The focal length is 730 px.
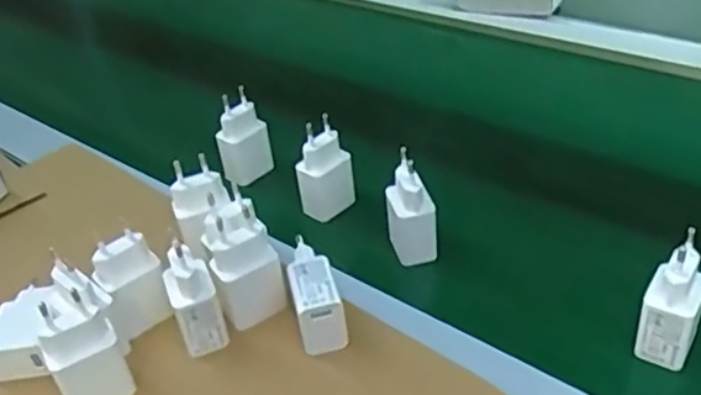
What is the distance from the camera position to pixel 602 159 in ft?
2.847

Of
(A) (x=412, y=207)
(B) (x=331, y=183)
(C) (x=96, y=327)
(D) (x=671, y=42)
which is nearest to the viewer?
(C) (x=96, y=327)

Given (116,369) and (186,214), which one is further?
(186,214)

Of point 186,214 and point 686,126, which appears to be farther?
point 686,126

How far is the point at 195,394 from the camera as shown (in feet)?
1.438

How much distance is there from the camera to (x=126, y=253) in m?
0.449

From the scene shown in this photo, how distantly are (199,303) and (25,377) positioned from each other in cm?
12.1

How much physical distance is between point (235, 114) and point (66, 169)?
0.158m

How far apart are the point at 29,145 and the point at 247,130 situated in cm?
53.0

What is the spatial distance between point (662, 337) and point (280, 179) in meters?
0.358

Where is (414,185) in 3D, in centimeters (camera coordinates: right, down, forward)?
(4.3, -0.8, 49.4)

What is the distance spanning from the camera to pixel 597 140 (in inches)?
34.21

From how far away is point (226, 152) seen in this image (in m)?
0.609

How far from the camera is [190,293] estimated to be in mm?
427

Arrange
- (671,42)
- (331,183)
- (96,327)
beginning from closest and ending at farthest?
(96,327)
(331,183)
(671,42)

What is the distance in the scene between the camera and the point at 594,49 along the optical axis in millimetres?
818

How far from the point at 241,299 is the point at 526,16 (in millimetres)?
526

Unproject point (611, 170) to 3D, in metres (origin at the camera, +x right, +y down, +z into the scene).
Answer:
(0.301, -0.031, 0.853)

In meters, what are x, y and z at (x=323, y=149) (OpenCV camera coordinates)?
(-0.020, -0.036, 0.552)

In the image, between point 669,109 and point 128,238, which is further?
point 669,109

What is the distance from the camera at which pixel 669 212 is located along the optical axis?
2.687ft

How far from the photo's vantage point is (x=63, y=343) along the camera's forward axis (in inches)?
15.64

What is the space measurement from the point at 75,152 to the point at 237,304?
0.900ft
